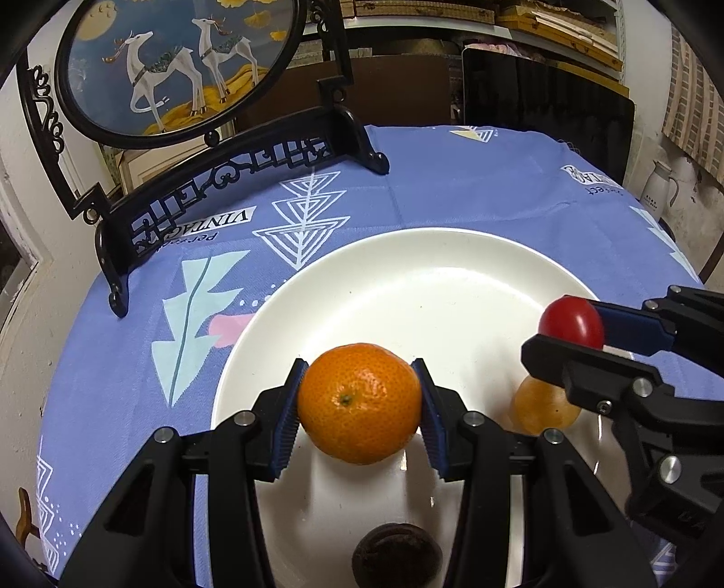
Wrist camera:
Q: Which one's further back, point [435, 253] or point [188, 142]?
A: point [188, 142]
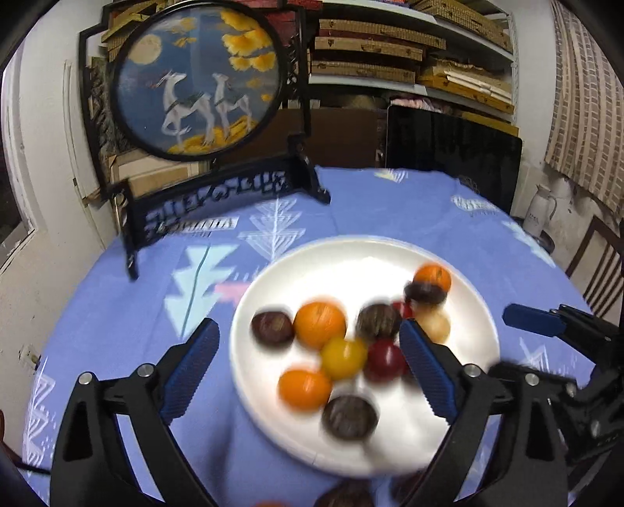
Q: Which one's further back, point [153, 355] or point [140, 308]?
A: point [140, 308]
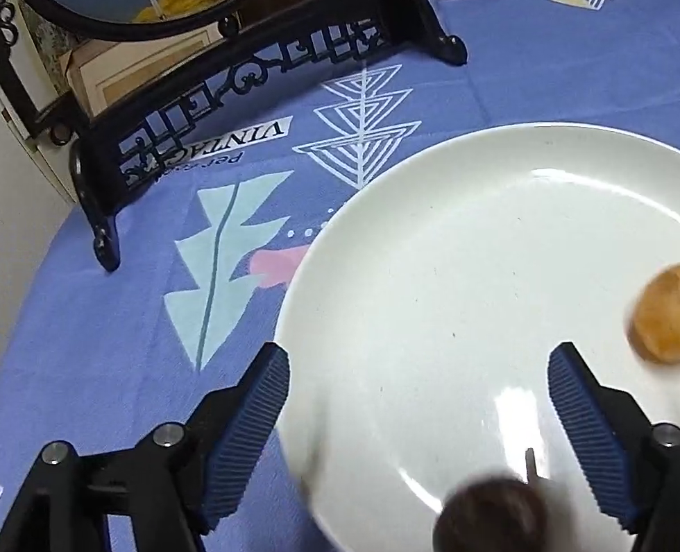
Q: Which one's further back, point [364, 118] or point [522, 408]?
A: point [364, 118]
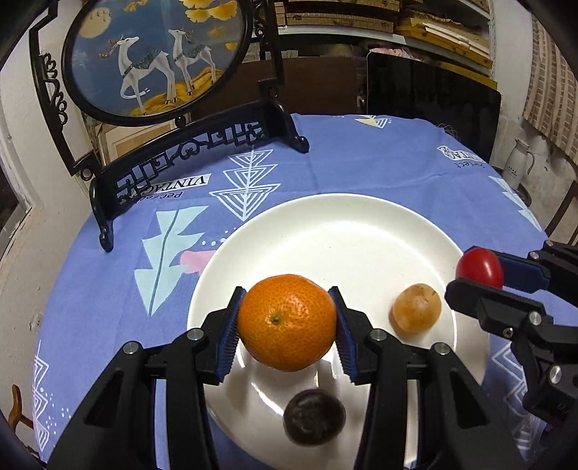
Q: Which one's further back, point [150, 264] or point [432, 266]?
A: point [150, 264]
